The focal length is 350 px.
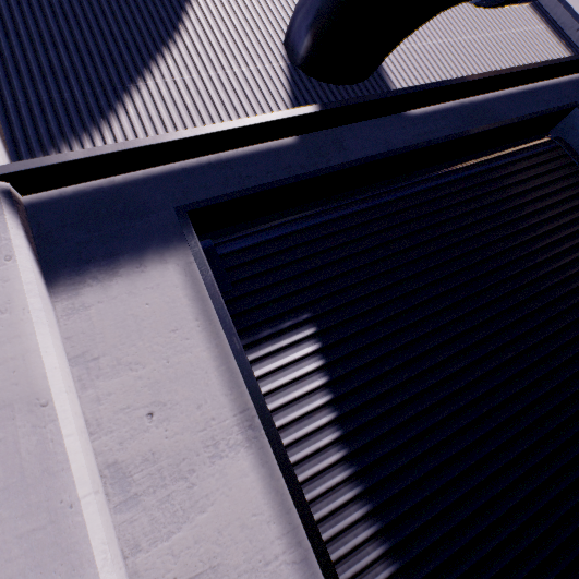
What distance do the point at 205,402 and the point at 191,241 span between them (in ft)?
3.92

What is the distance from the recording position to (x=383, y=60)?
3.63 m

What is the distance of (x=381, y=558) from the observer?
2475 mm

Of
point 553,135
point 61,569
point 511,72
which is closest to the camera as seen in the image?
point 61,569

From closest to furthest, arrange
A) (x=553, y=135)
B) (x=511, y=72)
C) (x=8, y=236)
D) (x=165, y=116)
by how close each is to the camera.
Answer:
1. (x=8, y=236)
2. (x=165, y=116)
3. (x=511, y=72)
4. (x=553, y=135)

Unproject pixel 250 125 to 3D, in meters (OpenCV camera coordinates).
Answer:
(-0.32, -1.38, 2.96)

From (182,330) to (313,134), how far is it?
7.25ft

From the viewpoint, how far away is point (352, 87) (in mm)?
3668

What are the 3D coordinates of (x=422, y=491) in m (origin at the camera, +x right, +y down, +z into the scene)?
(1.04, 1.56, 2.67)

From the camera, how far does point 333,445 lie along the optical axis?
8.82ft

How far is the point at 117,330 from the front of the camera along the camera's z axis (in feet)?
8.11

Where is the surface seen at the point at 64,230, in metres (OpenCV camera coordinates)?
(-1.64, -0.43, 2.66)

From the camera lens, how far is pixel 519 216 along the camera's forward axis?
3.80m

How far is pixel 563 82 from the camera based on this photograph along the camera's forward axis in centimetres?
435

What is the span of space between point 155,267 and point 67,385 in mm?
938

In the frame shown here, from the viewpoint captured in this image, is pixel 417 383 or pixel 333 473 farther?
pixel 417 383

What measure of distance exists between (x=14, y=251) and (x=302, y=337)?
2066 mm

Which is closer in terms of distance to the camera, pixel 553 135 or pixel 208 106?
pixel 208 106

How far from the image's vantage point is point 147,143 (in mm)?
2720

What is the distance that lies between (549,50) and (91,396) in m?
6.65

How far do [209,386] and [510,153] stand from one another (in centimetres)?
445

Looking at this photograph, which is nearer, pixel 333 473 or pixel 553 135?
pixel 333 473

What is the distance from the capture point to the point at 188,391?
240 cm
